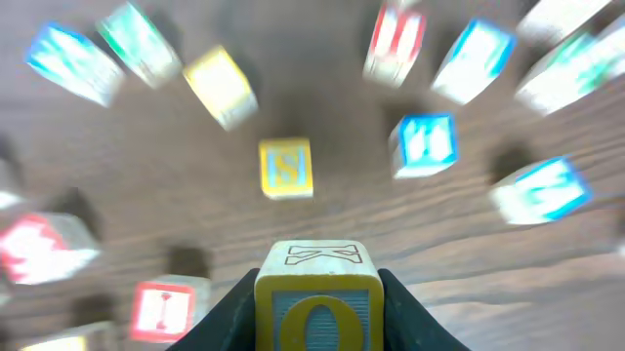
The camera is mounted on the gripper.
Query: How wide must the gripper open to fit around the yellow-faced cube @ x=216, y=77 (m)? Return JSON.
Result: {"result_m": 0.03}
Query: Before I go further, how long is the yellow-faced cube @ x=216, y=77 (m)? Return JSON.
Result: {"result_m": 0.05}
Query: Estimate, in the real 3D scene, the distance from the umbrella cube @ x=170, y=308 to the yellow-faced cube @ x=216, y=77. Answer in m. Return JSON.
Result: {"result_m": 0.14}
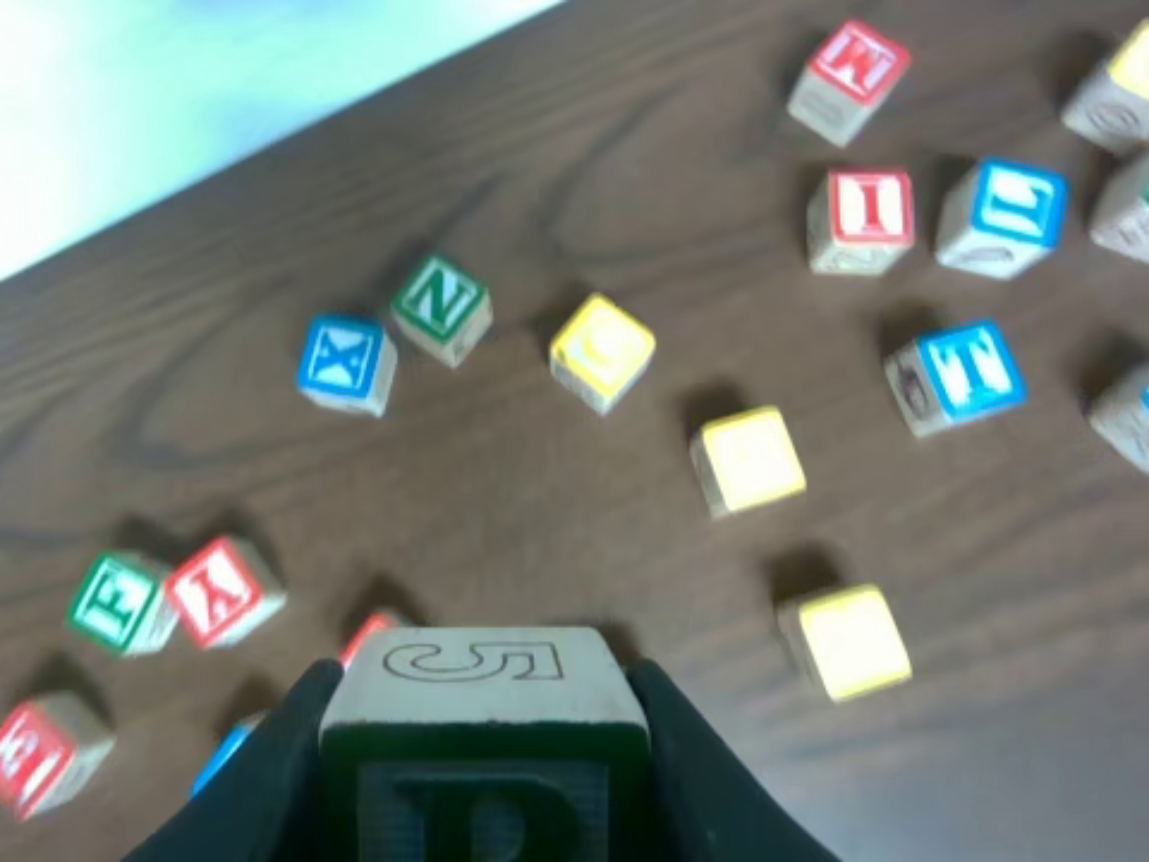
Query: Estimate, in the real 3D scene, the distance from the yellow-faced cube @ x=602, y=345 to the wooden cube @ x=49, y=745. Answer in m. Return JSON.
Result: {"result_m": 0.26}
